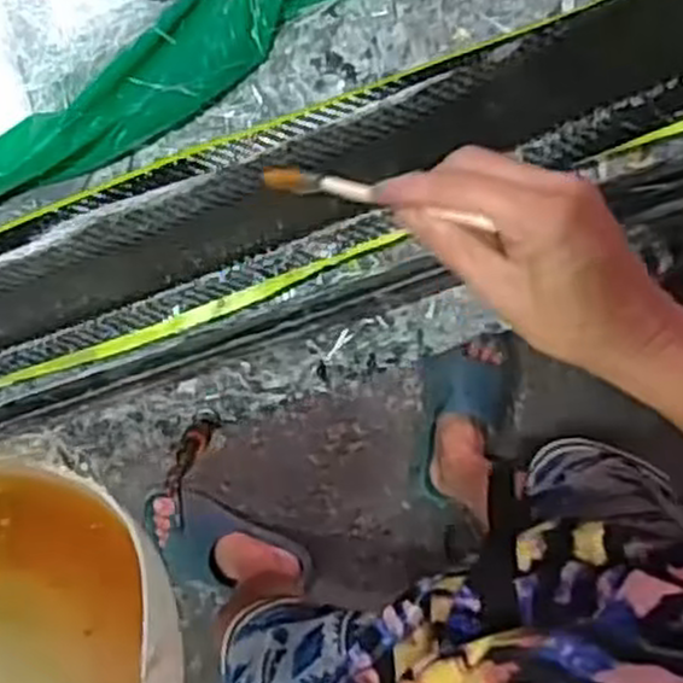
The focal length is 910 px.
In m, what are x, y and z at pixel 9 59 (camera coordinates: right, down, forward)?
(-0.231, -0.196, 0.589)

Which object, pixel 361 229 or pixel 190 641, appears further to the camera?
pixel 190 641

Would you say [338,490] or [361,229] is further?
[338,490]

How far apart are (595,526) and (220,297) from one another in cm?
28.9

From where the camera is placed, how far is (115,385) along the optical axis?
580 millimetres

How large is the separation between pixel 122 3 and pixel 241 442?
917mm

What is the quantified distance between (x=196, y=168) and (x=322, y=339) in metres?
0.167

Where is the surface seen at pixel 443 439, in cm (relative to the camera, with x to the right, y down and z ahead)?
(13.1, 13.4, 133.6)

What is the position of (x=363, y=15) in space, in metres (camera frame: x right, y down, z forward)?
(0.012, -0.217, 0.600)

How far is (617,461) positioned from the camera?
0.873 meters

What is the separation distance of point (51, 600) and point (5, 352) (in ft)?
0.750

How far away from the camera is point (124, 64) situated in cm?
55.9

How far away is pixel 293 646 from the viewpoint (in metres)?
0.788

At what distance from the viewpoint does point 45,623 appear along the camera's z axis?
419 mm

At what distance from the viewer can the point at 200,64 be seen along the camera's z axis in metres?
0.576

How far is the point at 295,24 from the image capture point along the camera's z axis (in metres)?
0.604

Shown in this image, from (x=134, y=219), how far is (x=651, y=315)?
0.271 meters

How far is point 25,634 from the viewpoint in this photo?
0.420 metres

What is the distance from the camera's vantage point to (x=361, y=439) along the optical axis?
1.412m

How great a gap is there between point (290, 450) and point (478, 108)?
95.9 cm
